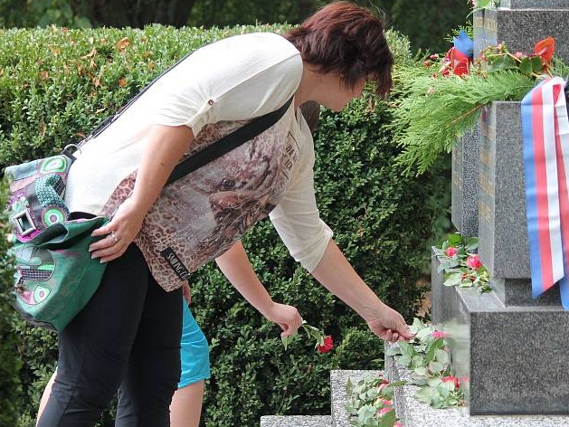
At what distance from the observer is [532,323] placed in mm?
5529

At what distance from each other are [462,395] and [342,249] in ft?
7.23

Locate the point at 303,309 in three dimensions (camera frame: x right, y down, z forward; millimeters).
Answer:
(78, 395, 8041)

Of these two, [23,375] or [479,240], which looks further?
[23,375]

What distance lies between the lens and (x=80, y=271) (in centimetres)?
481

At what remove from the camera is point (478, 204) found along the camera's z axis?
619cm

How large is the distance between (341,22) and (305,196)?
2.82 feet

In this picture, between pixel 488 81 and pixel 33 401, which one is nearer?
pixel 488 81

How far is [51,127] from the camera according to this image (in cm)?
772

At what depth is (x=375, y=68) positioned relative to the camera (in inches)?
207

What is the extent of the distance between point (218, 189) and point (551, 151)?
3.17ft

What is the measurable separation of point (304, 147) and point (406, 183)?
7.92 ft

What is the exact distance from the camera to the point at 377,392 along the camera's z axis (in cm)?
711

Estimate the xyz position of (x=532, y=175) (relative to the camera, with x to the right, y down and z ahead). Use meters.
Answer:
(0.69, -0.10, 5.44)

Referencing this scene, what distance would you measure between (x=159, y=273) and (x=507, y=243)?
1.06 m

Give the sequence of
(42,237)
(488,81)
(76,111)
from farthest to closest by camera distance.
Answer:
(76,111)
(488,81)
(42,237)

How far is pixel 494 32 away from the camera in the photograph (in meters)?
6.05

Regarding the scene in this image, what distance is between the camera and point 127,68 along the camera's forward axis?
25.8ft

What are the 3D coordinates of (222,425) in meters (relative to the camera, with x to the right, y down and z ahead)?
(-0.25, 0.87, 8.05)

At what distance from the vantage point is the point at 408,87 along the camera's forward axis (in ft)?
24.1

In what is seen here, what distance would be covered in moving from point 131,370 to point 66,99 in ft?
8.44

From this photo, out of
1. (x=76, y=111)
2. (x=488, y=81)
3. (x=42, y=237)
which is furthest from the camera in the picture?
(x=76, y=111)
